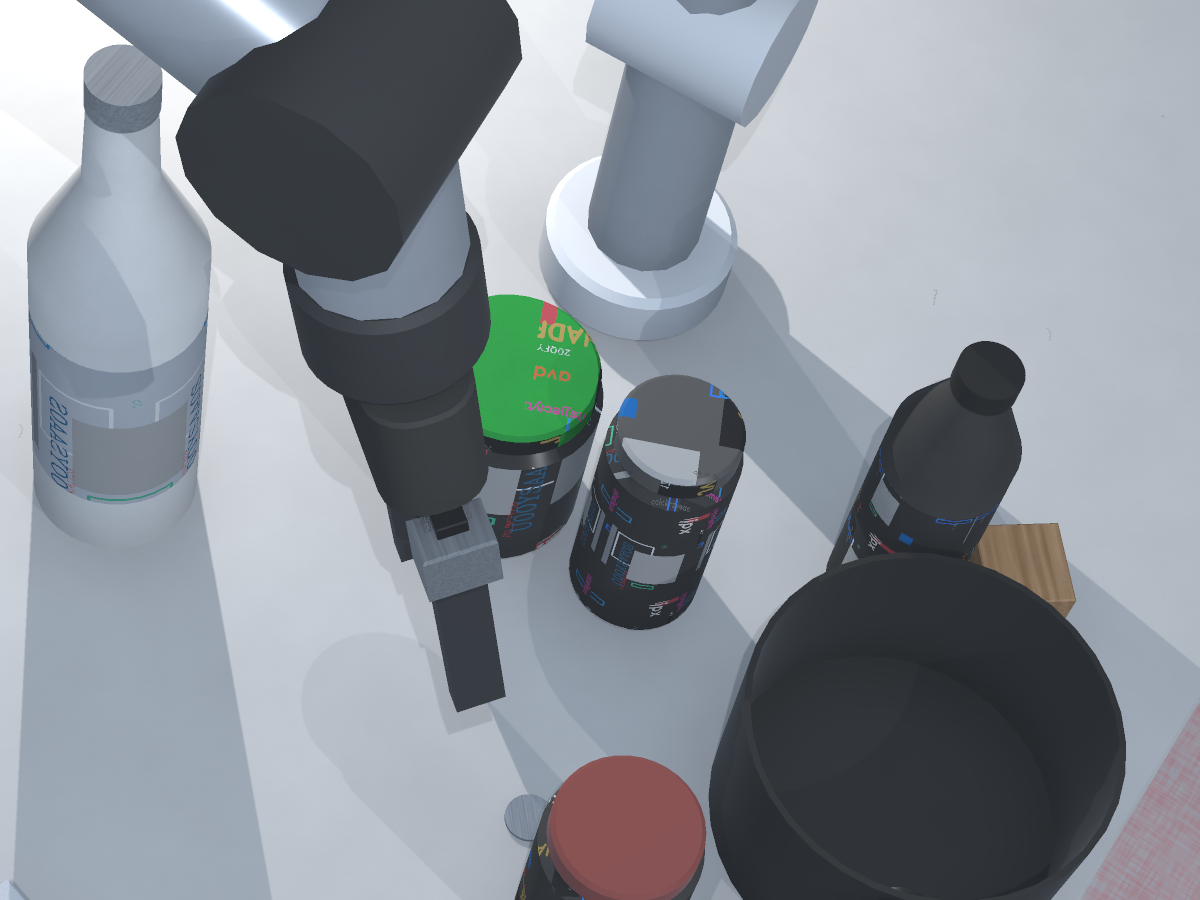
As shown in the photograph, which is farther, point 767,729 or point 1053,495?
point 1053,495

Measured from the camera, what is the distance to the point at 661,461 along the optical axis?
4.014ft

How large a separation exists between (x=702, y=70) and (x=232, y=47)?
19.23 inches

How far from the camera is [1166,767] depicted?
2.19 m

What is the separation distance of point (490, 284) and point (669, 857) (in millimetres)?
374

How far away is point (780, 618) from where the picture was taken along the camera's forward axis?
4.076 ft

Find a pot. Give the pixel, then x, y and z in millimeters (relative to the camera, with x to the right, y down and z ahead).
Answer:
[916,741], at (148, 136, 1323)

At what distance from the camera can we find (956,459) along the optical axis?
1.23 metres

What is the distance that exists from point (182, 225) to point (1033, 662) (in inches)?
17.20

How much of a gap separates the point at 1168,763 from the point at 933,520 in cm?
100.4

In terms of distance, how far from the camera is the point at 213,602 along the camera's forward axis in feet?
4.29

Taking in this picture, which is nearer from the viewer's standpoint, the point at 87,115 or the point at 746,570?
the point at 87,115

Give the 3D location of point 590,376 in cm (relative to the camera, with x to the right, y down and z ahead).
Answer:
(-0.4, -3.3, 127.6)

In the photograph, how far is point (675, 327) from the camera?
1.42m

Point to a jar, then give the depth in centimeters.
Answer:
[617,836], 116.3 centimeters

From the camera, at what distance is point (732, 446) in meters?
1.23

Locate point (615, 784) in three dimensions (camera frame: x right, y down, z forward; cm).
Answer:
(0.6, 13.9, 117.5)

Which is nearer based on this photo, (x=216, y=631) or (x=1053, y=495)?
(x=216, y=631)

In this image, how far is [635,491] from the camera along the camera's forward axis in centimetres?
123.5
